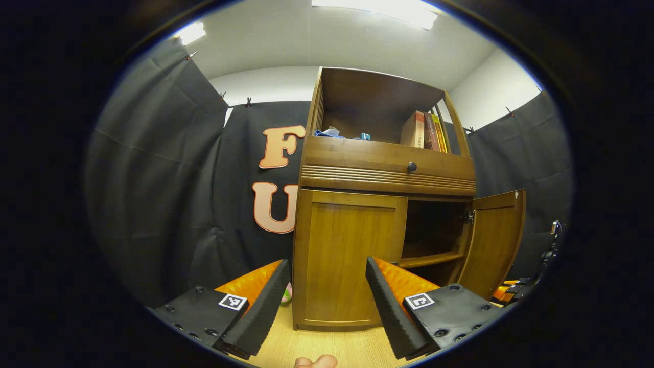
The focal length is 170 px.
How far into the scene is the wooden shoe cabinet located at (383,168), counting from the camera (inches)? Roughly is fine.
Approximately 16 inches
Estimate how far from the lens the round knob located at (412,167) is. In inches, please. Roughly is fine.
Approximately 15 inches
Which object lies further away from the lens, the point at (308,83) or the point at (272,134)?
The point at (308,83)
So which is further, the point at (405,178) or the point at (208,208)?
The point at (208,208)
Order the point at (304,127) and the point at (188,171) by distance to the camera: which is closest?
The point at (188,171)
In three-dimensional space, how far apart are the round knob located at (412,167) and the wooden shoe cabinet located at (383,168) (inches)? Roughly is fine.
Approximately 3 inches
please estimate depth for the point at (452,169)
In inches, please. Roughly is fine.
Approximately 16 inches
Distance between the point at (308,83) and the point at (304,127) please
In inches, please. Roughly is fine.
Approximately 26 inches
